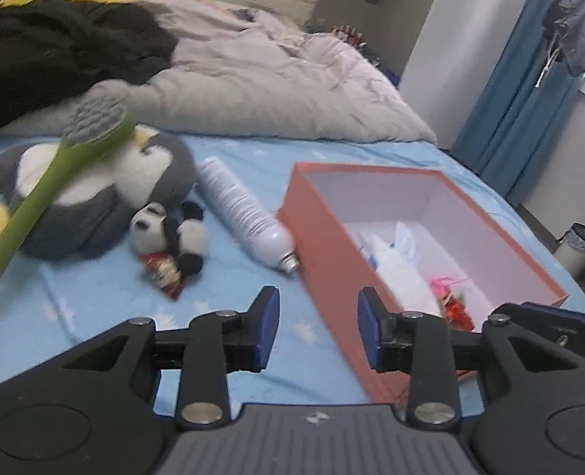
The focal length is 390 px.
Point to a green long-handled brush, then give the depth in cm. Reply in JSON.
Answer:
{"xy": [31, 211], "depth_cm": 37.2}

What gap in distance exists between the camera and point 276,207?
663 mm

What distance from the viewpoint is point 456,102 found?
2.278 metres

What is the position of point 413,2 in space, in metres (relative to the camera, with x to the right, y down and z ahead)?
(0.654, -1.283, 1.818)

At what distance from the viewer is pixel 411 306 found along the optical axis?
475 millimetres

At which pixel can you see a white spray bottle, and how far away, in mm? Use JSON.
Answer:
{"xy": [242, 211], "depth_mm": 560}

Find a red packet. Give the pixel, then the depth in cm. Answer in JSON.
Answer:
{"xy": [162, 276], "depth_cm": 46.1}

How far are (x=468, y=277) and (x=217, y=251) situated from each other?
1.415 feet

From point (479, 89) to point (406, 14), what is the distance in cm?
76.5

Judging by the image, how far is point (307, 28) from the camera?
6.462 ft

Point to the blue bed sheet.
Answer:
[246,293]

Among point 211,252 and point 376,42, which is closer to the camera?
point 211,252

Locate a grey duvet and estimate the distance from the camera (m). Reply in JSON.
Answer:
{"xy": [267, 84], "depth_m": 0.811}

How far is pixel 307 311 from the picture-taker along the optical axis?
0.507 metres

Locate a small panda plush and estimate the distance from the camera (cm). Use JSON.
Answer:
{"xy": [173, 236], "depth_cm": 48.8}

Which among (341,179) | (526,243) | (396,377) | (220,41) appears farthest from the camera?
(220,41)

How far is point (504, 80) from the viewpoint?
2.159 m

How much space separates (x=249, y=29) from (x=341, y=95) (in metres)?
0.425

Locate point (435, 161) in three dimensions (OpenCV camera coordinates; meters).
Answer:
(0.402, -0.210, 1.046)

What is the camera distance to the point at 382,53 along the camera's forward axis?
2079mm

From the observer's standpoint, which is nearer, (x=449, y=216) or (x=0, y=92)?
(x=0, y=92)

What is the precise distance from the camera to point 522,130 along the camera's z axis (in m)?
2.089

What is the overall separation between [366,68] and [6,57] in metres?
1.154
